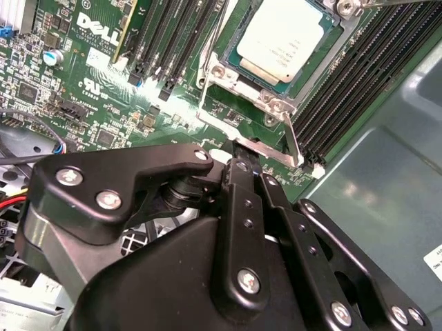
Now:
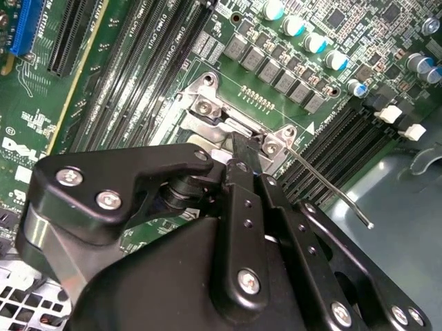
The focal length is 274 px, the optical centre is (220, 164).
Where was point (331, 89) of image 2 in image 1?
out of view
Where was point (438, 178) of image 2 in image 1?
out of view
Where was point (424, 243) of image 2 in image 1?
out of view
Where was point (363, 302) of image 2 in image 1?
on the gripper
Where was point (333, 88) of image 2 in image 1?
out of view
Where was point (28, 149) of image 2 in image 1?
[102, 27]
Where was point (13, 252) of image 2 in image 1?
hidden
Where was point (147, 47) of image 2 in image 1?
out of view
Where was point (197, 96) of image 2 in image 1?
out of view
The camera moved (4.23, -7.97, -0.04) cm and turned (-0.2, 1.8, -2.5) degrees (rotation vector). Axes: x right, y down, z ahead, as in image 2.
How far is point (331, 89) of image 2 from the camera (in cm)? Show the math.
Match in image 1: out of view, so can't triangulate
Estimated depth ≈ 14.8 cm
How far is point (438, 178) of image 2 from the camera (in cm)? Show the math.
Match in image 1: out of view, so can't triangulate
Estimated depth ≈ 14.3 cm
